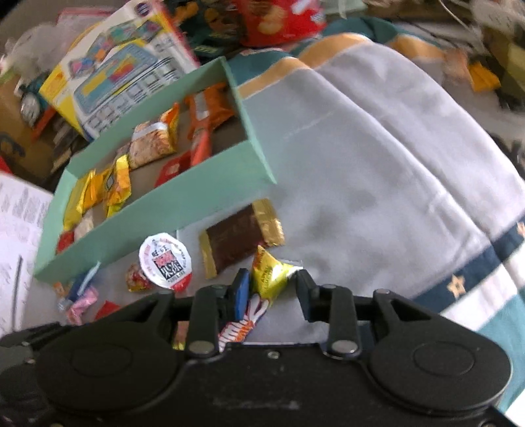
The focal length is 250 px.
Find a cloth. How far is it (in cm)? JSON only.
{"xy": [377, 163], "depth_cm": 19.5}
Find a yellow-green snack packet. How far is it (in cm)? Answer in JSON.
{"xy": [270, 279], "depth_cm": 14.0}
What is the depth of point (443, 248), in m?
0.143
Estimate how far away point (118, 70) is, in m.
0.335
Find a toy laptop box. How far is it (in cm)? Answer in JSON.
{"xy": [121, 75], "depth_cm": 34.6}
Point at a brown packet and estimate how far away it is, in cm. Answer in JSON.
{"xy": [236, 238], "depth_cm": 19.7}
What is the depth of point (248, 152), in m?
0.184
